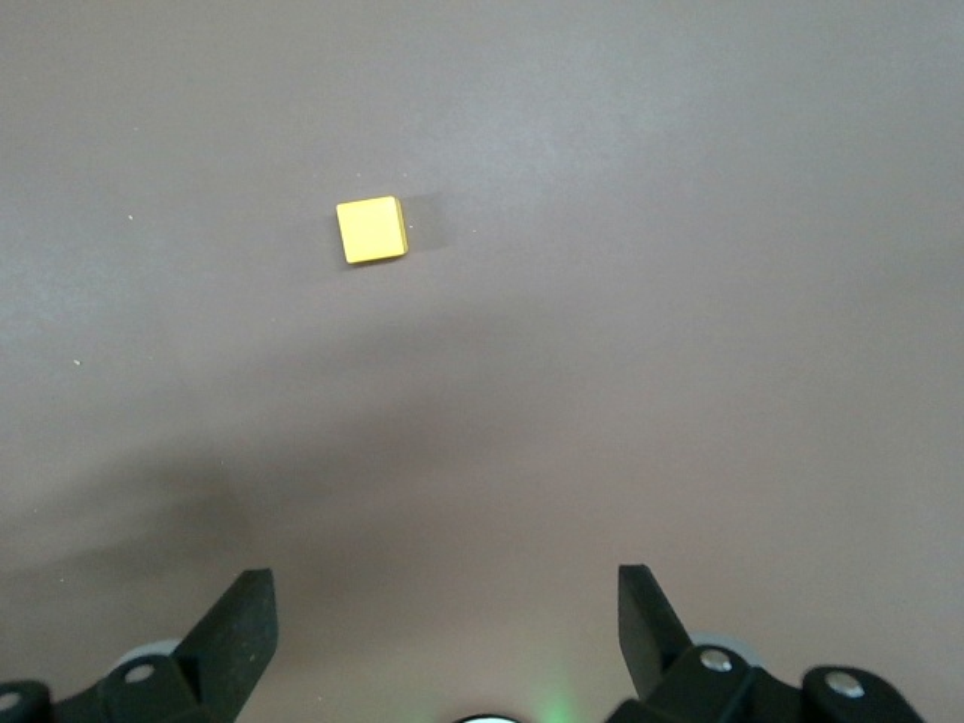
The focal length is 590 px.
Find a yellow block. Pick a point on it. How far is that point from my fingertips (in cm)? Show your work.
Where the fingertips would meet: pixel (447, 576), depth ≈ 16.4 cm
Yellow block: pixel (372, 225), depth ≈ 50.0 cm
Ahead = object depth − fingertip depth = 50.0 − 16.4 = 33.6 cm
Right of the fingertips ≈ -8.6 cm
Down from the fingertips ≈ -17.9 cm
Straight-line distance = √(ahead² + right² + down²) = √(33.6² + (-8.6)² + (-17.9)²) = 39.0 cm
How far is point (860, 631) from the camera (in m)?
0.66
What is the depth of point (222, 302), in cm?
54.9
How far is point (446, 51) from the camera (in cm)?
50.8
